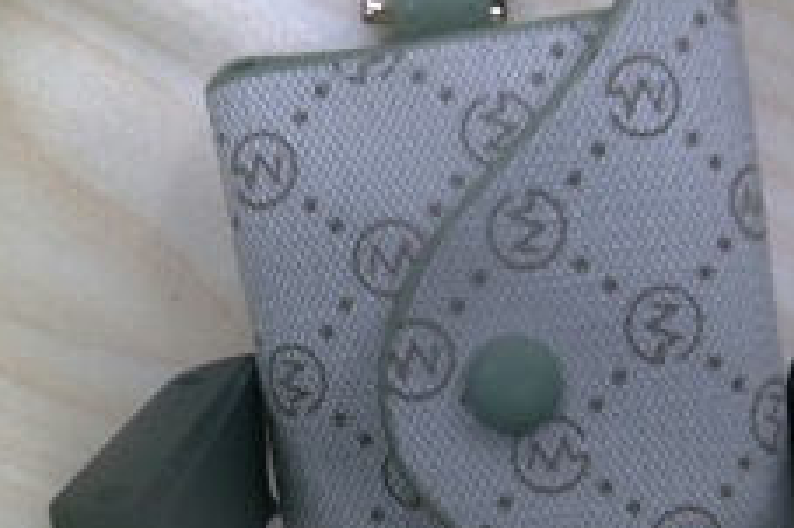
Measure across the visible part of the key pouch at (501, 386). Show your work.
Actual size: about 5.8 cm
Endpoints: (273, 416), (776, 351)
Apparent size = sqrt((776 - 273)^2 + (416 - 351)^2) = 507 px
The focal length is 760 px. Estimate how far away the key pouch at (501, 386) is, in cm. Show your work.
Distance from the camera = focal length * actual size / apparent size = 760 * 5.8 / 507 = 8.7 cm
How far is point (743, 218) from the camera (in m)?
0.082
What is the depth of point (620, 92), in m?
0.079
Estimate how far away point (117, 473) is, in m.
0.067
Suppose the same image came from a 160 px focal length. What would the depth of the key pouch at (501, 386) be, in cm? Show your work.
Distance from the camera = focal length * actual size / apparent size = 160 * 5.8 / 507 = 1.8 cm
